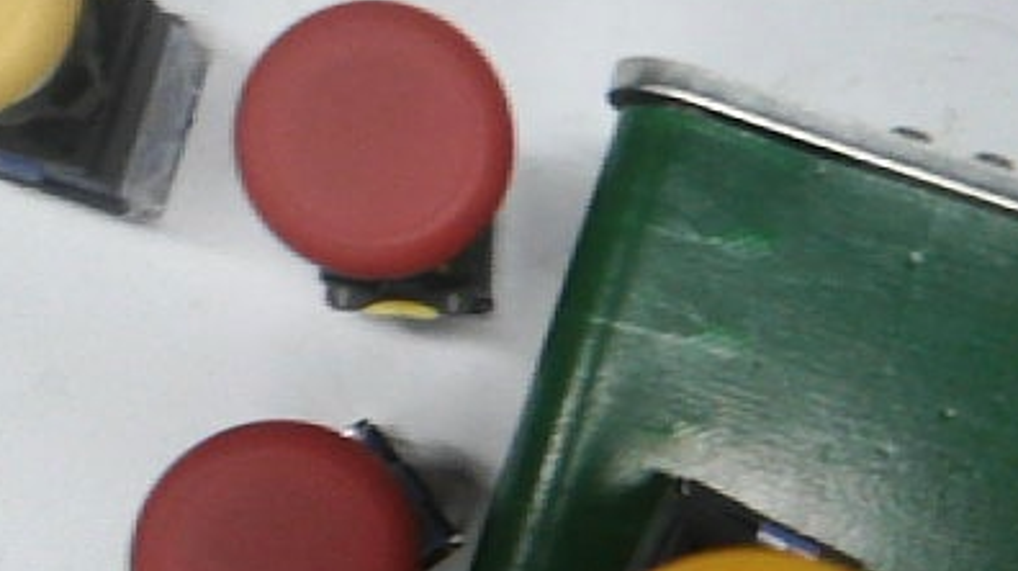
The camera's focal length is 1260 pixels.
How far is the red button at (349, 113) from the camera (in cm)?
16.8
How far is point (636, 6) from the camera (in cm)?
25.3
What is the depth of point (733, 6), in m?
0.255
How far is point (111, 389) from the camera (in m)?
0.244
